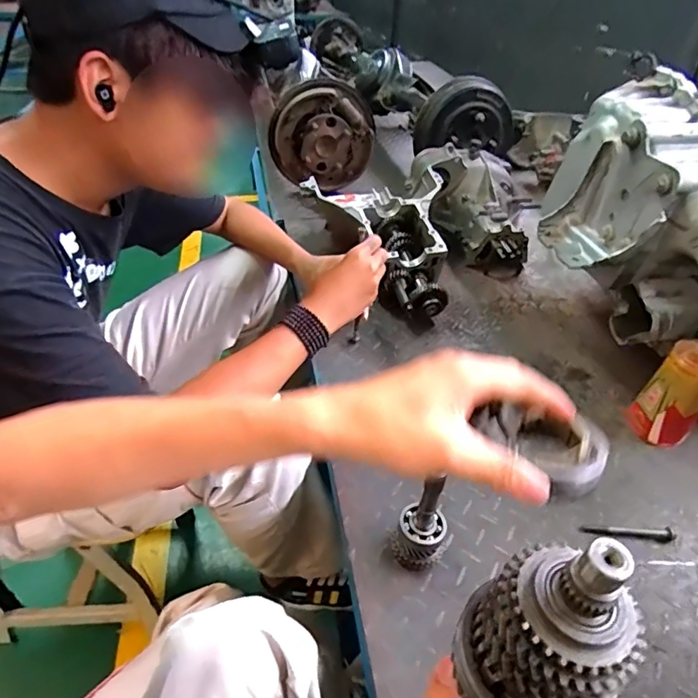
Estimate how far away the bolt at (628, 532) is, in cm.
57.7
